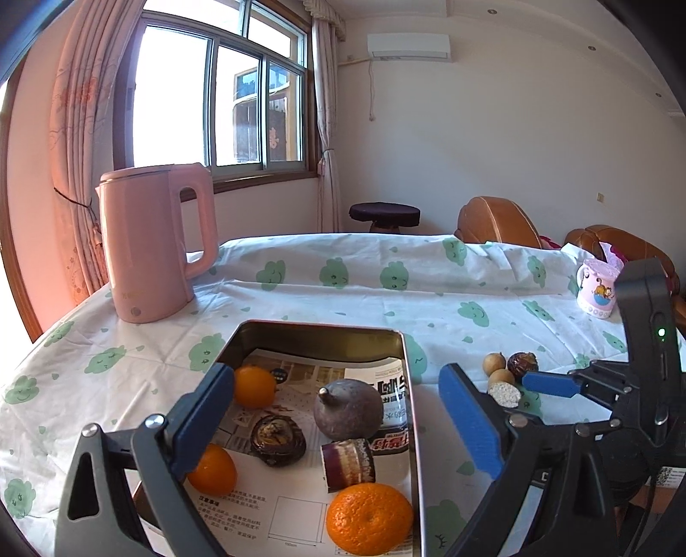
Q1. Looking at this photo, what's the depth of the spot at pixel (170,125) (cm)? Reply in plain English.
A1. Close to 90.1 cm.

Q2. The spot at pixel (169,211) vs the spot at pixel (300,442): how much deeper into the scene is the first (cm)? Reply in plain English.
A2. My estimate is 13.6 cm.

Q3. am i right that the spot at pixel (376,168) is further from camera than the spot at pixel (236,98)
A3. yes

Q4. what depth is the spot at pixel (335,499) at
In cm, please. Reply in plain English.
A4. The spot at pixel (335,499) sits about 10.8 cm away.

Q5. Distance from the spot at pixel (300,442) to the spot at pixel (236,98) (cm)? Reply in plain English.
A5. It's about 185.4 cm.

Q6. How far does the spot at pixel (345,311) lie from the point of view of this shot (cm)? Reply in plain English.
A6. I'd estimate 33.1 cm.

